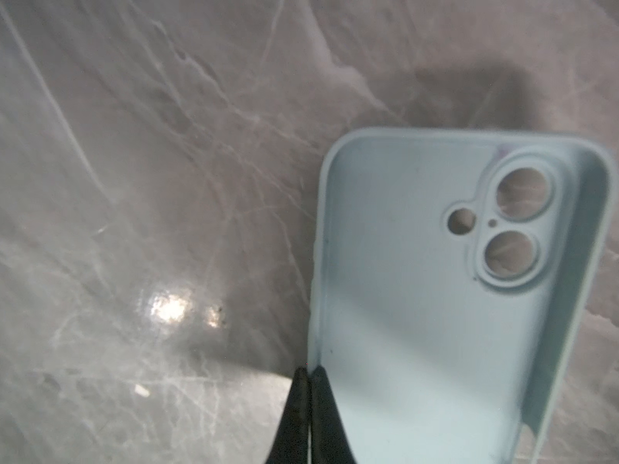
Verify: point x=127, y=182 has smaller depth from the camera than point x=161, y=444.
Yes.
How far back from the lens is point x=248, y=140?
Approx. 8.0 centimetres.
Determine the distance from point x=315, y=416 to point x=161, y=444.
Approx. 7.6 centimetres.
Is it the case that point x=315, y=416 lies farther from the camera than point x=595, y=364?
No.
distance from camera to point x=349, y=97?
Approx. 7.9 centimetres.
From where this photo was taken, how far away is point x=525, y=216?
Approx. 9.1 centimetres.
Estimate the distance that separates point x=248, y=140 and point x=595, y=364.
Approx. 16.6 centimetres.
Measure point x=525, y=216 to point x=127, y=182, straight line.
Approx. 13.4 centimetres.
